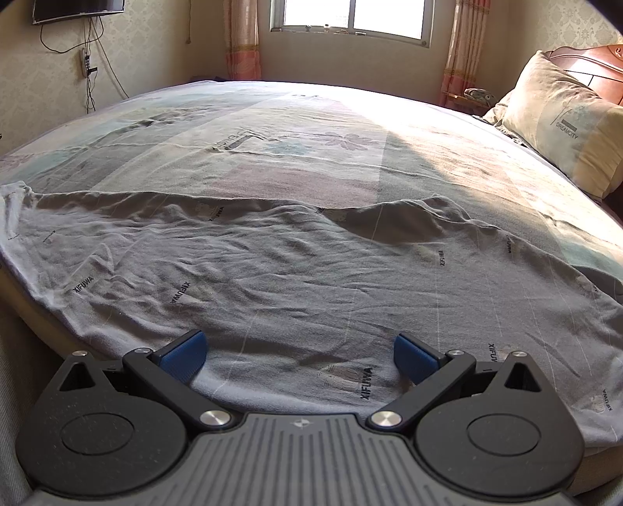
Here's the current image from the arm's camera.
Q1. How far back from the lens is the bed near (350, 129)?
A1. 51.0 centimeters

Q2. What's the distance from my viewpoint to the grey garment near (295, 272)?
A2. 18.8 centimeters

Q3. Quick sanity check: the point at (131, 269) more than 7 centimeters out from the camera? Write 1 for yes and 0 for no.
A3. 1

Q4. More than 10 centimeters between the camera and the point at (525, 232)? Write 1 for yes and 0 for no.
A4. 1

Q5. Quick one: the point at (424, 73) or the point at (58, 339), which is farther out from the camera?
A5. the point at (424, 73)

